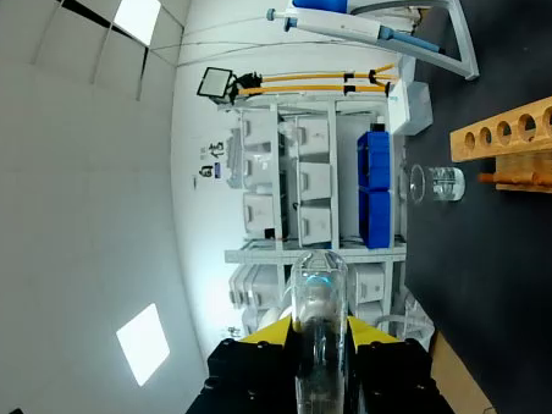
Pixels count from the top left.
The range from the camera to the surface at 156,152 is 239.4cm.
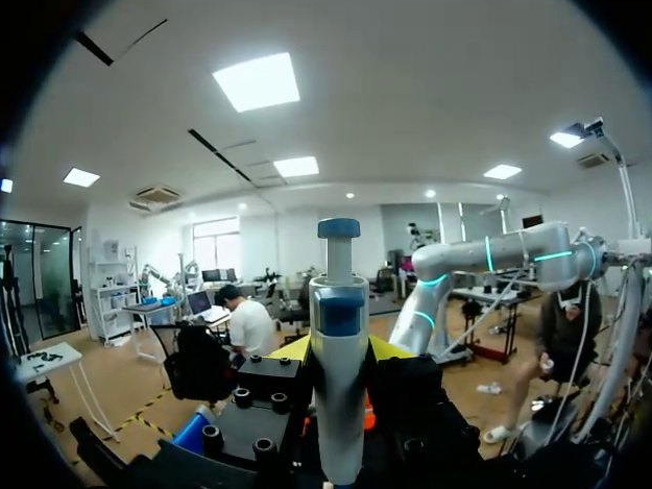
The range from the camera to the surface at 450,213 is 540.2cm.
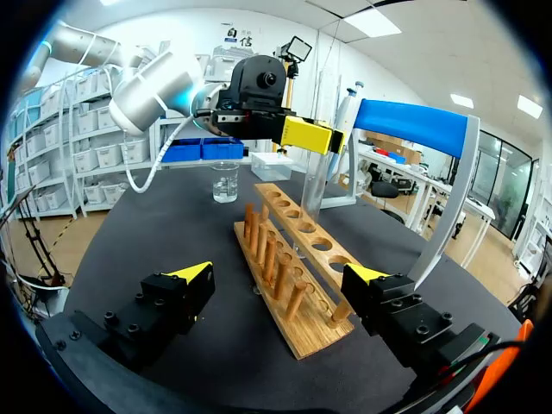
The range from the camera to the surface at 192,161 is 158.1cm.
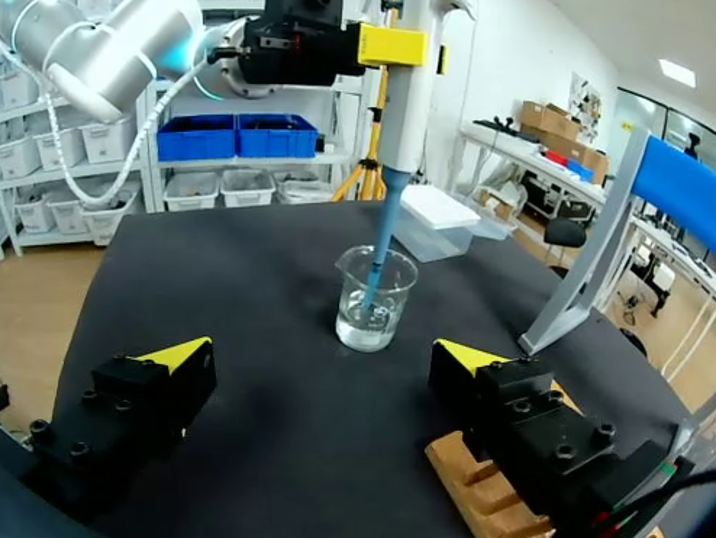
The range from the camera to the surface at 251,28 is 19.1cm.
